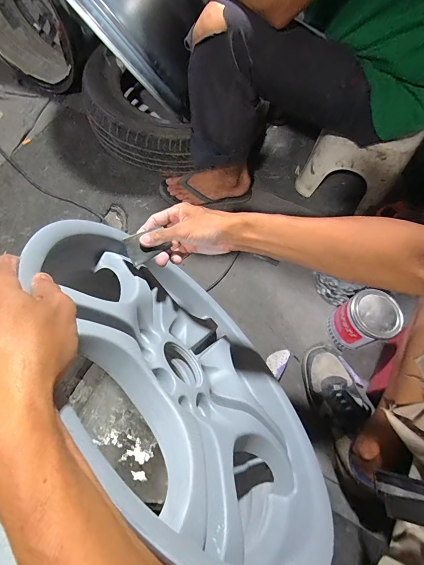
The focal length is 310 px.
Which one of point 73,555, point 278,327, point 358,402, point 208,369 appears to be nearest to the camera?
point 73,555

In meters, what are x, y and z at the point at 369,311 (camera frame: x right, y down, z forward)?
(0.310, 0.054, 0.619)

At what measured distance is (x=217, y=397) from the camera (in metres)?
0.428

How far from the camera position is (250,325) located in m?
0.724

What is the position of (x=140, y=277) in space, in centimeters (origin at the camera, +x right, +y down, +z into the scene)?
(-10.3, -1.0, 44.4)

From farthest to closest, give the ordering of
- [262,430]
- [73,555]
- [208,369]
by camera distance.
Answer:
[208,369], [262,430], [73,555]

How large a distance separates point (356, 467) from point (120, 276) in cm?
51.6

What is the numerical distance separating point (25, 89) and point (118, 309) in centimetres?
102.1

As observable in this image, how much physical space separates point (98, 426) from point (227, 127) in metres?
0.633

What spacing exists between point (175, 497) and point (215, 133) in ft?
1.881

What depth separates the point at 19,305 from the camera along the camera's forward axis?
0.187m

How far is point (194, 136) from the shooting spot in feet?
1.942

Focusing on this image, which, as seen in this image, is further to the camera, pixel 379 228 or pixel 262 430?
pixel 262 430

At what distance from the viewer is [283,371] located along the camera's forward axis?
0.685 metres

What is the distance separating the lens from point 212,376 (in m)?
0.457

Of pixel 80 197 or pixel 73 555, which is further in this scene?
pixel 80 197

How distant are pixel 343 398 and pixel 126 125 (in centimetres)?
77.3

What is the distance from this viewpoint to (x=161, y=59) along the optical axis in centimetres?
59.2

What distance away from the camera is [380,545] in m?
0.580

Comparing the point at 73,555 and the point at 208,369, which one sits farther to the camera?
the point at 208,369

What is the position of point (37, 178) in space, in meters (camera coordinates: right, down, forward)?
(-0.489, -0.294, 0.835)

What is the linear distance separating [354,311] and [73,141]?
89.0cm

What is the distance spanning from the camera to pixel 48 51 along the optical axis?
3.157 feet
